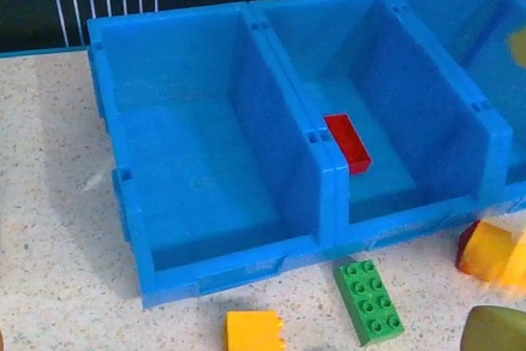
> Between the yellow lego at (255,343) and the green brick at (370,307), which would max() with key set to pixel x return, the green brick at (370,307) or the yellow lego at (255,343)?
the green brick
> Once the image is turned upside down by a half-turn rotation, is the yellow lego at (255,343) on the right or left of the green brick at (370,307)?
right
